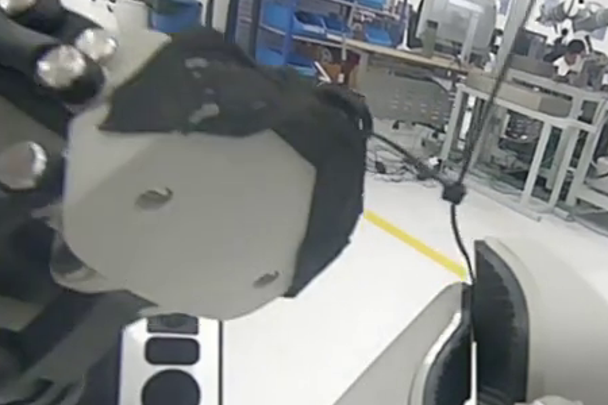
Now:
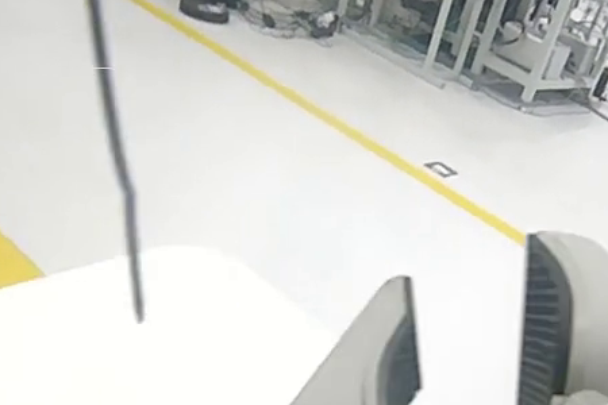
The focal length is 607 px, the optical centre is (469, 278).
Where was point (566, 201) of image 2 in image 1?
out of view
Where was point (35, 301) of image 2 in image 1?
out of view
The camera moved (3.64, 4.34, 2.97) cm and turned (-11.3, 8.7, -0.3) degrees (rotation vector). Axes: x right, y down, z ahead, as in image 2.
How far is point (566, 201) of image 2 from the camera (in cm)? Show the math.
Match in image 1: out of view, so can't triangulate
Estimated depth ~ 282.9 cm
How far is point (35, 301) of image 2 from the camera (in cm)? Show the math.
Match in image 1: out of view, so can't triangulate
Estimated depth ~ 42.5 cm
